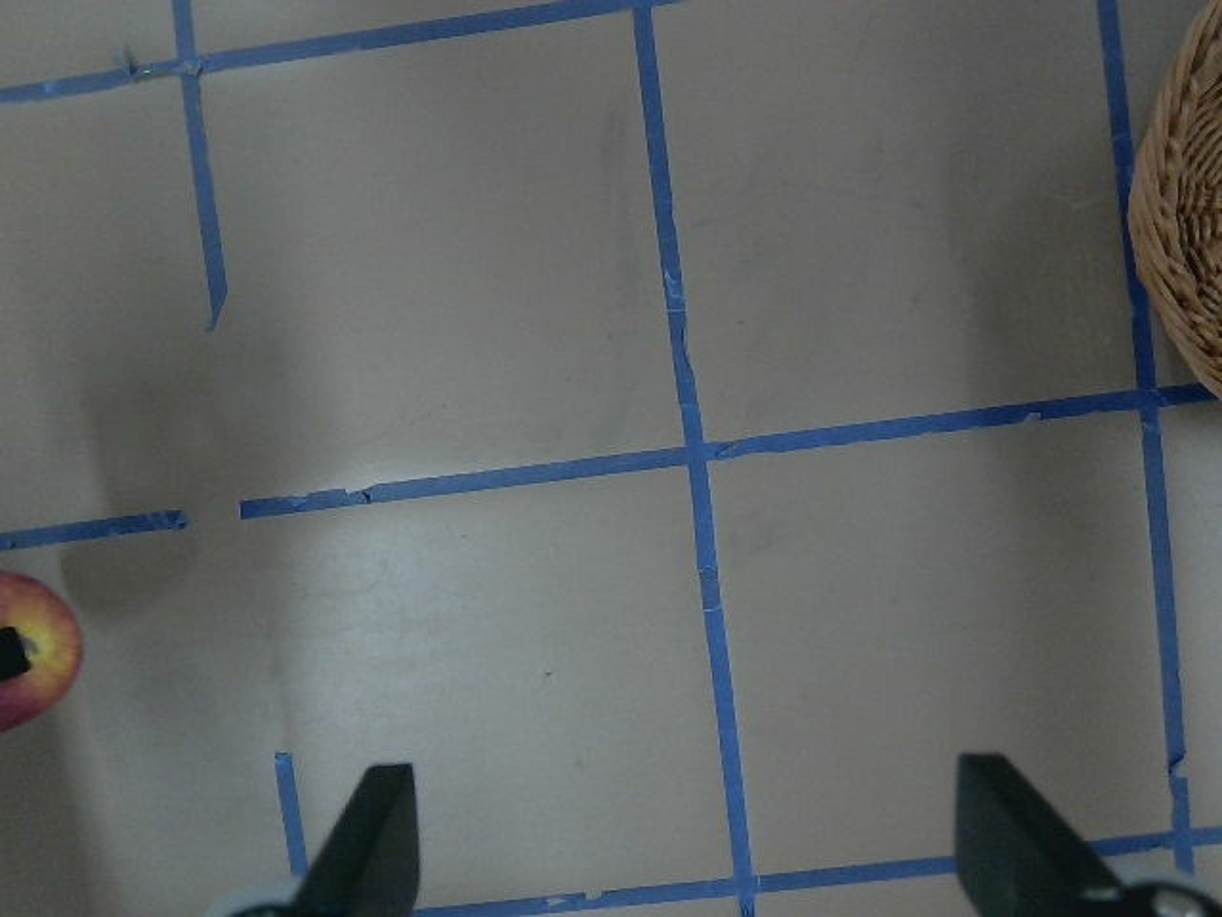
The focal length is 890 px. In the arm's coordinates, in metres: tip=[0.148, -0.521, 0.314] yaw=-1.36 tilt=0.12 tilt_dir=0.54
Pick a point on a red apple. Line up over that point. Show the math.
Red apple: at (41, 635)
Spot straight below the gripper: (663, 567)
Gap right in the picture ≈ -0.298 m
Gap up in the picture ≈ -0.019 m
Picture right, in the arm's axes = (cos(yaw), sin(yaw)) = (cos(-1.36), sin(-1.36)) = (0.209, -0.978)
Picture up, in the arm's axes = (-sin(yaw), cos(yaw)) = (0.978, 0.209)
Move = gap right · picture right + gap up · picture up = -0.298 · (0.209, -0.978) + (-0.019) · (0.978, 0.209) = (-0.081, 0.287) m
Target = tip + move = (0.148, -0.521) + (-0.081, 0.287) = (0.067, -0.234) m
Length of the move = √((-0.081)² + 0.287²) = 0.298 m
Lined up to begin with (within 0.02 m)? 0.298 ≥ 0.02, so no
